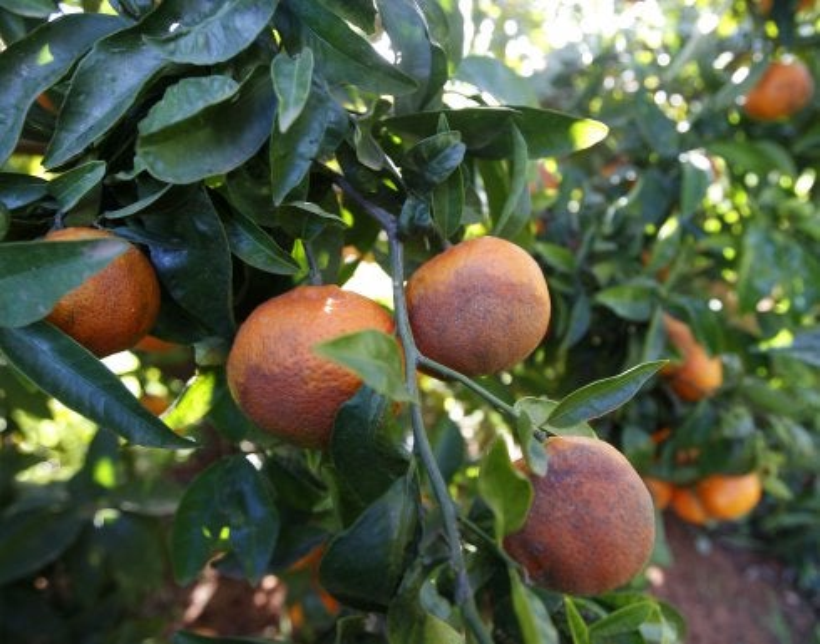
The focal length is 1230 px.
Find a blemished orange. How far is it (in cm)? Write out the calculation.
Pixel: (293, 360)
Edge pixels: (263, 429), (338, 288)
Size in pixels = √((338 - 263)² + (429 - 288)²) = 160 px
True size ≈ 6.0 cm
Depth = focal length · true size / size in pixels = 1230 · 6.0 / 160 = 46.1 cm
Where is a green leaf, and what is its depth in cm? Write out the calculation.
Pixel: (499, 129)
Edge pixels: (385, 122), (604, 136)
Size in pixels = √((604 - 385)² + (136 - 122)²) = 219 px
True size ≈ 9.3 cm
Depth = focal length · true size / size in pixels = 1230 · 9.3 / 219 = 52.2 cm
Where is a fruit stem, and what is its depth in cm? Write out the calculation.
Pixel: (469, 385)
Edge pixels: (419, 357), (517, 415)
Size in pixels = √((517 - 419)² + (415 - 357)²) = 114 px
True size ≈ 4.2 cm
Depth = focal length · true size / size in pixels = 1230 · 4.2 / 114 = 45.3 cm
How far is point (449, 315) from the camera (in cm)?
47.4
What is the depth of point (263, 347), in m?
0.464
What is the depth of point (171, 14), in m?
0.479
